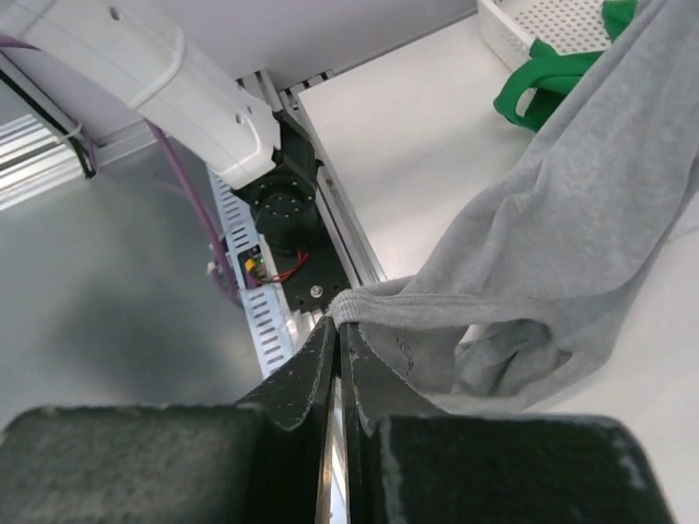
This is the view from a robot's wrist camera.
Input: How far from the camera would you say the surface at (199, 386) is in cm?
Output: 44.6 centimeters
Input: Estimate depth: the surface at (155, 80). [cm]
Output: 28.5 centimeters
Input: Let me check the distance from the surface at (460, 152) to the surface at (679, 298). [cm]
Output: 26.9 centimeters
Input: closer one? the surface at (398, 142) / the surface at (679, 298)
Output: the surface at (679, 298)
